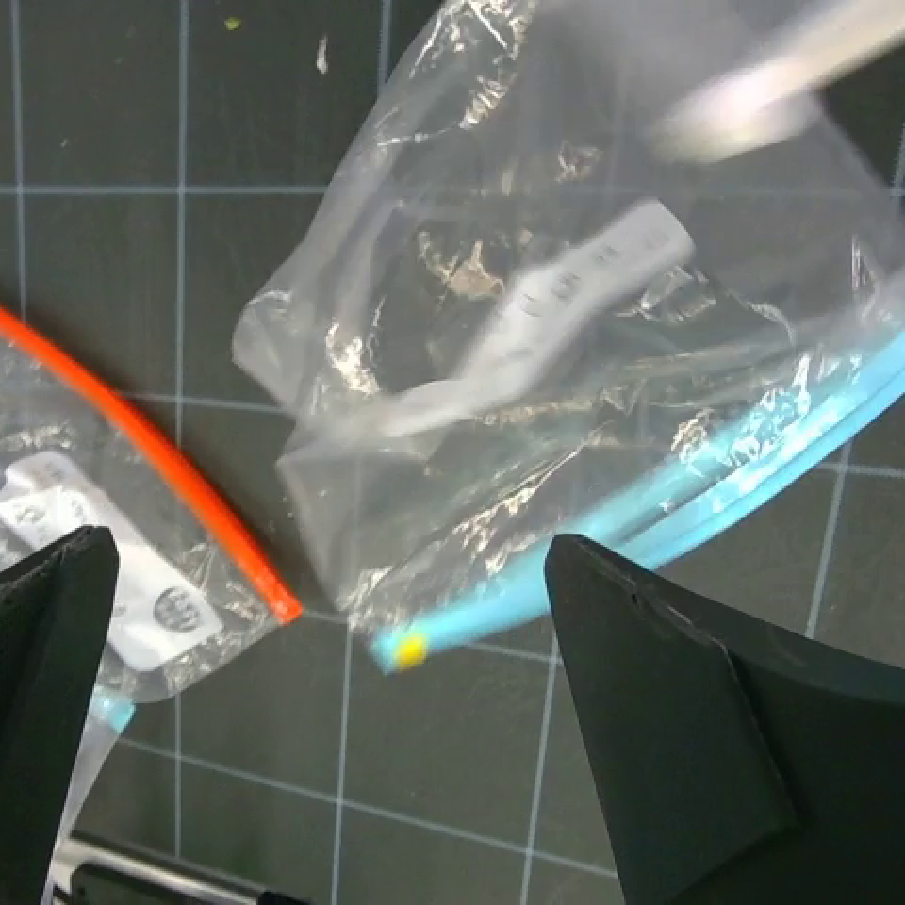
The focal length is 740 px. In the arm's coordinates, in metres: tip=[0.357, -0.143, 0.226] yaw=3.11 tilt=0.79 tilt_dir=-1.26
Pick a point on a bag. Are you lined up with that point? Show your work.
Bag: at (538, 325)
Going straight down, the gripper lands at: (480, 433)
Error right in the picture ≈ 0.025 m
Error up in the picture ≈ 0.050 m
Picture right, in the arm's axes = (cos(yaw), sin(yaw)) = (cos(3.11), sin(3.11)) = (-1.000, 0.032)
Picture up, in the arm's axes = (-sin(yaw), cos(yaw)) = (-0.032, -1.000)
Move = error right × picture right + error up × picture up = 0.025 × (-1.000, 0.032) + 0.050 × (-0.032, -1.000) = (-0.027, -0.049) m
New position = tip + move = (0.357, -0.143) + (-0.027, -0.049) = (0.330, -0.192) m
Length of the move = √((-0.027)² + (-0.049)²) = 0.056 m
Lined up (within 0.02 m)? 0.056 ≥ 0.02, so no
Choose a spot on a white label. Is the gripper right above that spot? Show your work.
White label: at (164, 617)
Going straight down, the gripper lands at: (480, 433)
Error right in the picture ≈ -0.151 m
Error up in the picture ≈ -0.096 m
Picture right, in the arm's axes = (cos(yaw), sin(yaw)) = (cos(3.11), sin(3.11)) = (-1.000, 0.032)
Picture up, in the arm's axes = (-sin(yaw), cos(yaw)) = (-0.032, -1.000)
Move = error right × picture right + error up × picture up = -0.151 × (-1.000, 0.032) + (-0.096) × (-0.032, -1.000) = (0.154, 0.091) m
New position = tip + move = (0.357, -0.143) + (0.154, 0.091) = (0.511, -0.052) m
Length of the move = √(0.154² + 0.091²) = 0.179 m
Lined up (within 0.02 m)? 0.179 ≥ 0.02, so no
